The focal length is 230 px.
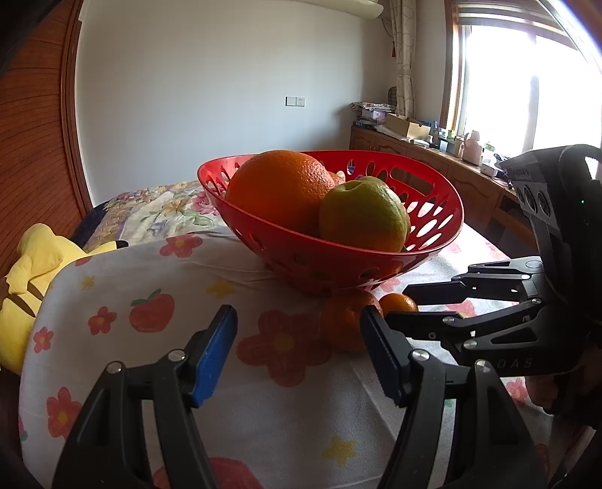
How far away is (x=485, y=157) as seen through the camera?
3.578ft

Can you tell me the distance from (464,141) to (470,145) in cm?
6.2

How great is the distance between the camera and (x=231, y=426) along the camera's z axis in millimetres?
108

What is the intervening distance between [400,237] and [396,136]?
1.745m

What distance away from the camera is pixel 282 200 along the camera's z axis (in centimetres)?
15.2

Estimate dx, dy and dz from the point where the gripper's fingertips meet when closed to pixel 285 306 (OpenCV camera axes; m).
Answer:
(-0.011, 0.015, 0.065)

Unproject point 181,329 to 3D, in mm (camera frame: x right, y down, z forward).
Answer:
(-96, 66, 164)

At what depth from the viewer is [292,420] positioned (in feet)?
0.380

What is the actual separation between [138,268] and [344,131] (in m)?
2.209

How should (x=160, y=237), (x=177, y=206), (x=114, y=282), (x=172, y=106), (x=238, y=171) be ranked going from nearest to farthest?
(x=238, y=171) → (x=114, y=282) → (x=160, y=237) → (x=177, y=206) → (x=172, y=106)

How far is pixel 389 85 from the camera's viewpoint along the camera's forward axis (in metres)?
1.789

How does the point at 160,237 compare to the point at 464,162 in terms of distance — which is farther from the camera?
the point at 464,162

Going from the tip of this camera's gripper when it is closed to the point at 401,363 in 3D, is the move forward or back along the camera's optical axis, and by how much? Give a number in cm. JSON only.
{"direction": "back", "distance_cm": 6.4}

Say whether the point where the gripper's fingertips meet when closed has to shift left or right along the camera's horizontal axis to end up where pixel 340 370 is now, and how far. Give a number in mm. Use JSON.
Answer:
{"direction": "right", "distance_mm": 30}

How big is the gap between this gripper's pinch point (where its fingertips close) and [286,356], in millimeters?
51

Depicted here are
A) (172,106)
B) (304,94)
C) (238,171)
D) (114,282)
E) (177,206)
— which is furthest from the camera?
(304,94)

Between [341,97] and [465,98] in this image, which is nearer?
[465,98]

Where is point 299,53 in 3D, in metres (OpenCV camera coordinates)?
(0.004, -1.642, 1.420)

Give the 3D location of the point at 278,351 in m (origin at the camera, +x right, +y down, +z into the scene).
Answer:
(-0.015, 0.075, 0.159)

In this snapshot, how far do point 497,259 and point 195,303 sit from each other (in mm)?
421

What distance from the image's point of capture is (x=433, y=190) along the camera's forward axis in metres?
0.216

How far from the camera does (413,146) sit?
1372mm

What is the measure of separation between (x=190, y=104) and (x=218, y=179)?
180.2cm

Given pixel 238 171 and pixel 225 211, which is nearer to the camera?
pixel 225 211

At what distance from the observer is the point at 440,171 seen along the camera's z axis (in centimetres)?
121.9

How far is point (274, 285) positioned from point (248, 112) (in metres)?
1.868

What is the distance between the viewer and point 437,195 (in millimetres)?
209
